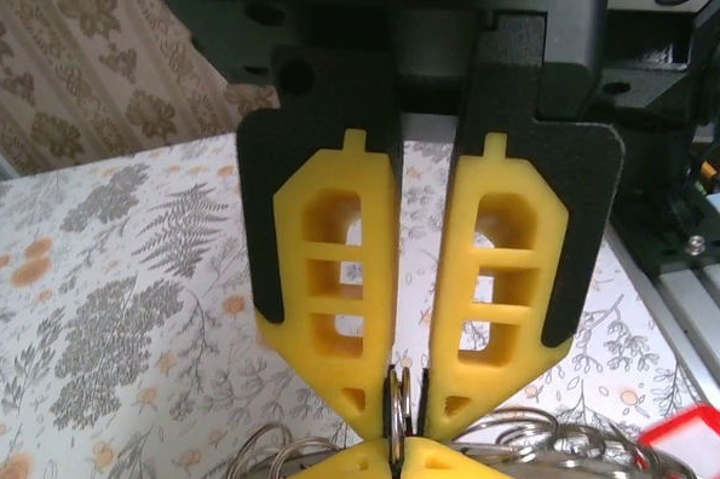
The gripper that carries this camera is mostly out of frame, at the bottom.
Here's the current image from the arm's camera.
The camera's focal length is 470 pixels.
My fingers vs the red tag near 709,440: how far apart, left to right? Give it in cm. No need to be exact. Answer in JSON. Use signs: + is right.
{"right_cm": 17}
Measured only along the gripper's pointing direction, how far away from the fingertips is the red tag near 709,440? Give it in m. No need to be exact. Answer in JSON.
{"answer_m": 0.12}
